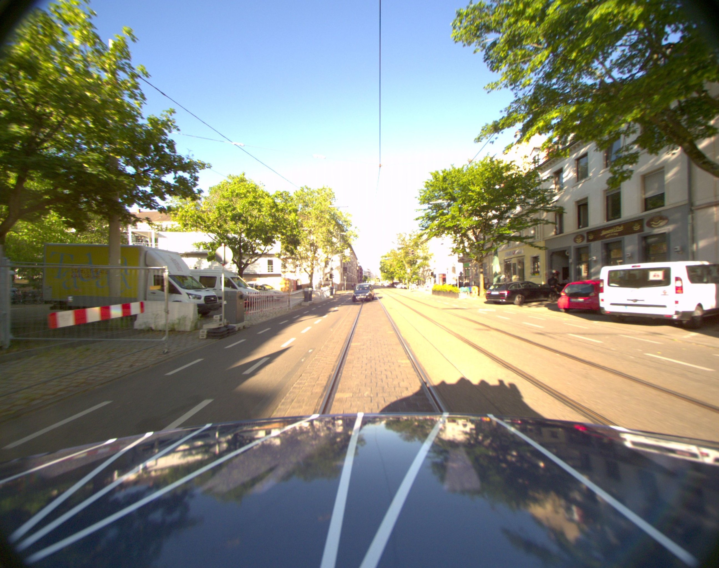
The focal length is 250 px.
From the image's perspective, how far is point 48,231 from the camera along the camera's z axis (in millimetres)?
16359

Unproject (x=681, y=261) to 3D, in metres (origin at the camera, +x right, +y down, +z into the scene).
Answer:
(14.80, -1.18, 11.65)

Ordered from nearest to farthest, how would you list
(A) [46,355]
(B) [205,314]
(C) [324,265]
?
(A) [46,355]
(B) [205,314]
(C) [324,265]

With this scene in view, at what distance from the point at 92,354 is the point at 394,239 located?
52252mm

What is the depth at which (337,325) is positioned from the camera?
33.6 ft

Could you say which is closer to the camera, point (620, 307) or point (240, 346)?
point (240, 346)

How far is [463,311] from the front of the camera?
14782 millimetres

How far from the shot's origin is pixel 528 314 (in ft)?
41.7

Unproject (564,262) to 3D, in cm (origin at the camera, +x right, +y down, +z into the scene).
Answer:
(1613, -192, 2006)

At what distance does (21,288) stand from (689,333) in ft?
56.6

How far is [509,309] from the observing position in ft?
49.5

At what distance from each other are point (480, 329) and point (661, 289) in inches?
204

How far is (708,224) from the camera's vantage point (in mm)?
10684

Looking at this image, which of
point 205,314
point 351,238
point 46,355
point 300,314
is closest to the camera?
point 46,355

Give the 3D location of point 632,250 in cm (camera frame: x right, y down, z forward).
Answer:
(1485, -201, 1379)

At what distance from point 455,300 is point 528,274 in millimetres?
6968

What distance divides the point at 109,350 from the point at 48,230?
57.8 ft

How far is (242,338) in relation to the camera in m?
8.54

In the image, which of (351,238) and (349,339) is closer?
(349,339)

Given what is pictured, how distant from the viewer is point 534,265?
22412 millimetres

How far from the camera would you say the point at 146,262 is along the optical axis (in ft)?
36.5

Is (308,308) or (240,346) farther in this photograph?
(308,308)

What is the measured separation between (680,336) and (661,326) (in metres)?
0.56
